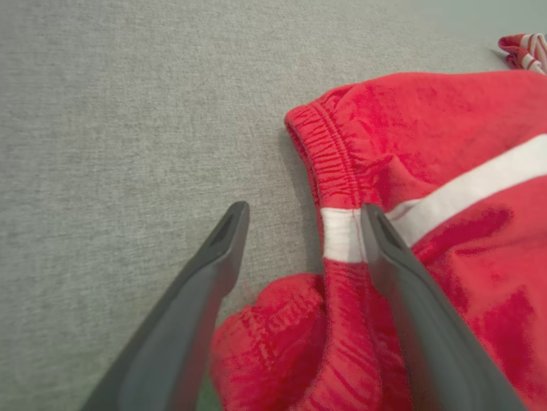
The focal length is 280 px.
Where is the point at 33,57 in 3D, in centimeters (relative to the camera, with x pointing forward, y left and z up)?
(12.7, 11.0, 6.8)

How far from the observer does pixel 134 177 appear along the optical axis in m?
0.114

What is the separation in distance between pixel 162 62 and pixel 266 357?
0.474ft

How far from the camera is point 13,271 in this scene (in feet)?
0.301

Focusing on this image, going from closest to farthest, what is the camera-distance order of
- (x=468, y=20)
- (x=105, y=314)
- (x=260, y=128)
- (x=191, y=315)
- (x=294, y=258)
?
(x=191, y=315)
(x=105, y=314)
(x=294, y=258)
(x=260, y=128)
(x=468, y=20)

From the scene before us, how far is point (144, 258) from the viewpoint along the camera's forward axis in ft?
0.337

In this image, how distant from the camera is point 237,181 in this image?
0.407ft

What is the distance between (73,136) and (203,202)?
0.193 feet

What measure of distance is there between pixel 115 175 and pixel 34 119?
0.042 meters

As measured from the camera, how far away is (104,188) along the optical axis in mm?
110

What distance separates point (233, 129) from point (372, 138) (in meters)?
0.066

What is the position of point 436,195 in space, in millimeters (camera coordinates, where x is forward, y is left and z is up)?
(96, -59, 4)

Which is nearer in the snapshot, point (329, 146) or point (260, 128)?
point (329, 146)

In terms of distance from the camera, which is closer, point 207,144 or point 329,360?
point 329,360

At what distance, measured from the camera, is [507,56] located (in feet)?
0.929

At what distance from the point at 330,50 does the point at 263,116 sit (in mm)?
89

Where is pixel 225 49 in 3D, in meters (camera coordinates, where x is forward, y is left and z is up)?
(0.160, 0.028, 0.091)

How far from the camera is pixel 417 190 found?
0.334 ft

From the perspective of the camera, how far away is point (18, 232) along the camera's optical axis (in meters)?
0.097

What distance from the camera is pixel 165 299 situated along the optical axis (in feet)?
0.227

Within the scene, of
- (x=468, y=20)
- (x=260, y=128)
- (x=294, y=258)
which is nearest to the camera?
(x=294, y=258)

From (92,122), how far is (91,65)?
35 mm

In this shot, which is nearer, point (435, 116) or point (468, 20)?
point (435, 116)
